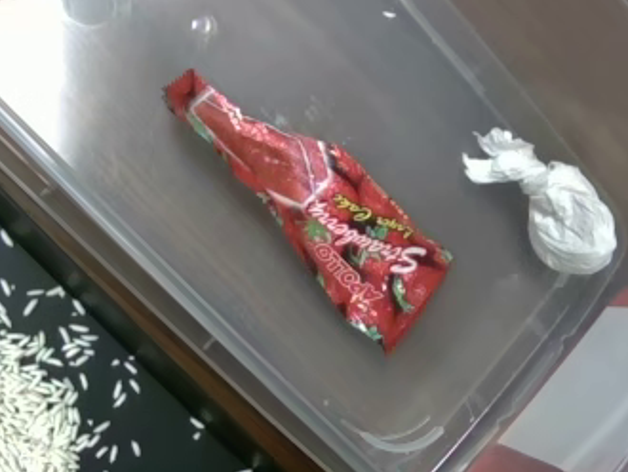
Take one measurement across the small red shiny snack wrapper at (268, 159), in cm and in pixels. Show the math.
Physical size ≈ 13.4 cm
Edges: (183, 76), (421, 309)
Size in pixels = sqrt((421 - 183)^2 + (309 - 76)^2) = 333 px
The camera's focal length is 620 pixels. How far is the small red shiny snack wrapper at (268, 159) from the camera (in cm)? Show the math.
Distance = focal length * physical size / size in pixels = 620 * 13.4 / 333 = 24.9 cm
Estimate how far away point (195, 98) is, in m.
0.241
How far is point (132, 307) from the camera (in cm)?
24.1
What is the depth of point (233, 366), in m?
0.250
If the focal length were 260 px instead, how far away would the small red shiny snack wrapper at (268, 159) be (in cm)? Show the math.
Distance = focal length * physical size / size in pixels = 260 * 13.4 / 333 = 10.5 cm
